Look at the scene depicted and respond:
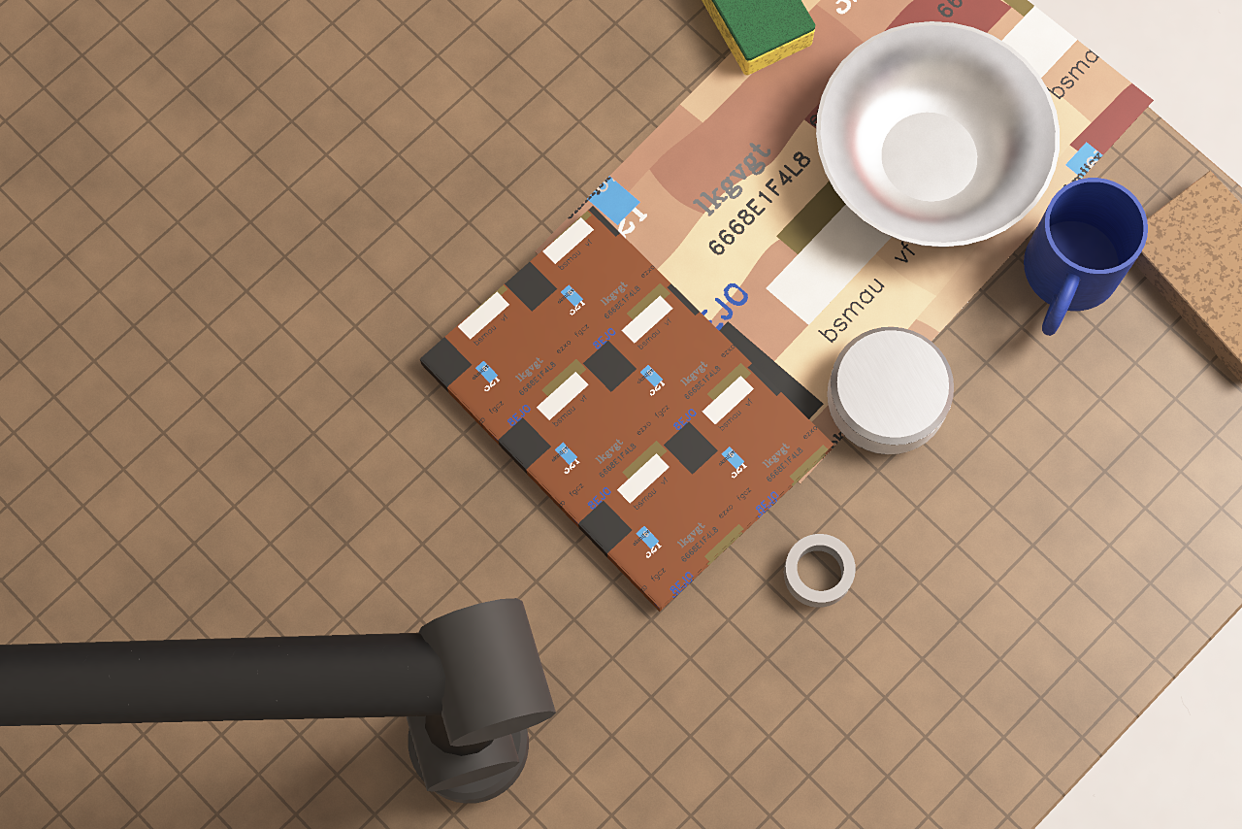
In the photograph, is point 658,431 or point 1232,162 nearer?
point 658,431

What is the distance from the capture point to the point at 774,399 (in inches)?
56.24

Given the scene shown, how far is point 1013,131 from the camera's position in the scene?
1482 mm

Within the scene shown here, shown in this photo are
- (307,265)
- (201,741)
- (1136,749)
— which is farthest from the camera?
(1136,749)

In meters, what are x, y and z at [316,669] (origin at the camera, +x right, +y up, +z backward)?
(-0.166, -0.139, -1.117)

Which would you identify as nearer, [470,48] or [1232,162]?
[470,48]

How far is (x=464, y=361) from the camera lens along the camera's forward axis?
4.716ft

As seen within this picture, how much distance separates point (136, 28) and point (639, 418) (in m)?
0.48

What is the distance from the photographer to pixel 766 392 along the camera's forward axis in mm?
1430

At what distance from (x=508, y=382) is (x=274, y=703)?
377 mm

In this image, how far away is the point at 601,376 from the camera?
1434 mm

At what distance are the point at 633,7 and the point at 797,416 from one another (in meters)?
0.34

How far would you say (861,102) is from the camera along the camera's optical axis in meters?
1.49

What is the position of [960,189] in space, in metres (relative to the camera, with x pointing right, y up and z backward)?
(0.245, 0.163, -1.482)

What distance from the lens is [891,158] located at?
1.49m

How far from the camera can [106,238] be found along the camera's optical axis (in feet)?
4.86

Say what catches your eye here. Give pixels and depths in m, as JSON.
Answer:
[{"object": "book", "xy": [627, 407], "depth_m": 1.428}]

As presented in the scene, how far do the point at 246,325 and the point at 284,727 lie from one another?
28.9 centimetres
